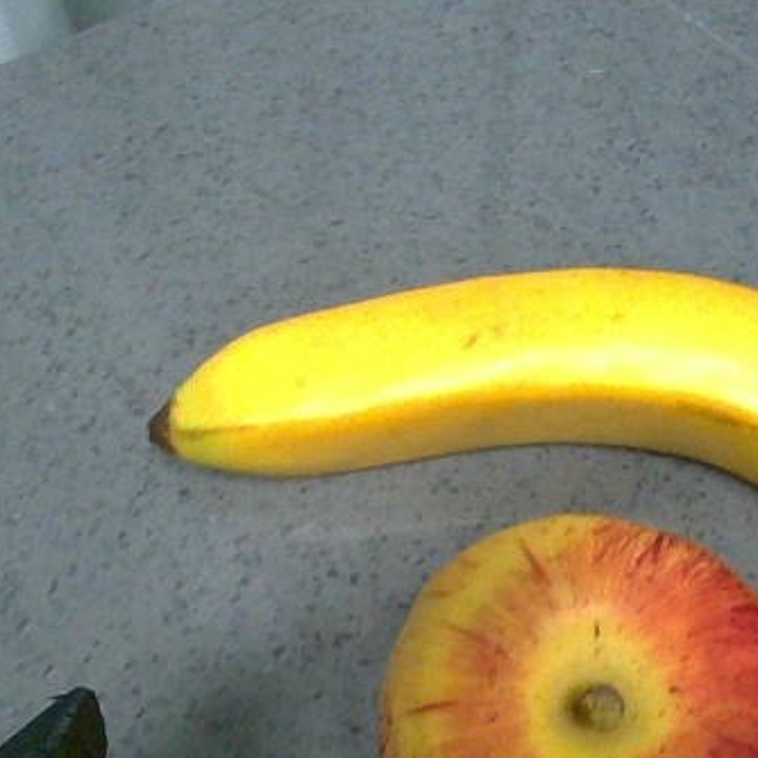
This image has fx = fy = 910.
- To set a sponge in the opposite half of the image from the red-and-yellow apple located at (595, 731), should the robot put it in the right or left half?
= left
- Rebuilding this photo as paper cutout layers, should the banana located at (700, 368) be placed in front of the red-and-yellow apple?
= no
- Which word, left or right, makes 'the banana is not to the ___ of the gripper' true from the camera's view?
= left
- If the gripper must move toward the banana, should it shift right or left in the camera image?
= right
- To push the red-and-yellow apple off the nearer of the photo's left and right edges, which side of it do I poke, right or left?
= left
